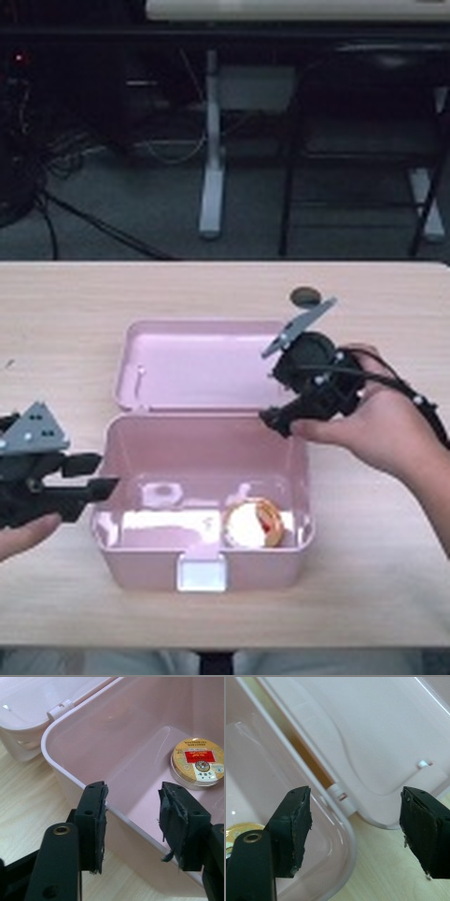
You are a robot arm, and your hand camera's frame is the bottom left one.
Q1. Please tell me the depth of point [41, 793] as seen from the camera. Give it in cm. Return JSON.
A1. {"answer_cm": 25.9}

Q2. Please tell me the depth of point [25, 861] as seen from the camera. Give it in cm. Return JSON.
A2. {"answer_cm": 6.6}

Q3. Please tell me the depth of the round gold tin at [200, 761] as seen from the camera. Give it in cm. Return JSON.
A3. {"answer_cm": 25.2}

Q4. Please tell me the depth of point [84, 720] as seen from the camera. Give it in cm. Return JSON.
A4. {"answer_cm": 16.4}

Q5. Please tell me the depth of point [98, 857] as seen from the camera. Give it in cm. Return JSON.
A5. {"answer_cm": 7.8}

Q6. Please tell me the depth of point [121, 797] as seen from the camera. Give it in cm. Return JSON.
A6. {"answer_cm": 25.7}

